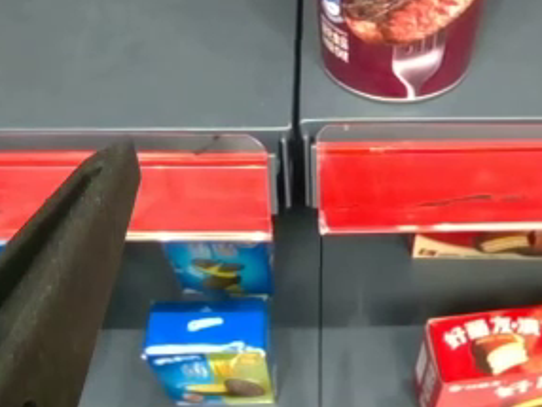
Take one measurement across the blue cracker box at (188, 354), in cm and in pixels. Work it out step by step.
Actual span ≈ 10.5 cm
Edge pixels: (143, 357), (267, 349)
Span in the image = √((267 − 143)² + (357 − 349)²) = 124 px
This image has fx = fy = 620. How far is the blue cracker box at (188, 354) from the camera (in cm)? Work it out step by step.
Depth = focal length × actual span / span in the image = 620 × 10.5 / 124 = 52.5 cm
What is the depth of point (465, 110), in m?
0.252
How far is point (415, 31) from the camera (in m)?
0.226
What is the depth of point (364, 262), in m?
0.704
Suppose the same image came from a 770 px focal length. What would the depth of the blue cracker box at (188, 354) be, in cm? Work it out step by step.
Depth = focal length × actual span / span in the image = 770 × 10.5 / 124 = 65.2 cm
